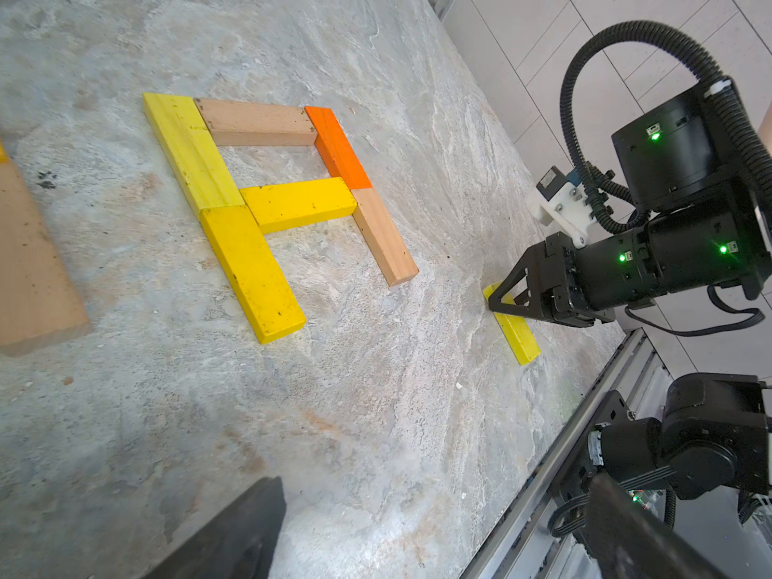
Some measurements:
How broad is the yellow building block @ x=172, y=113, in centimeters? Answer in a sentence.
The span of the yellow building block @ x=172, y=113 from edge to edge is 3 cm.

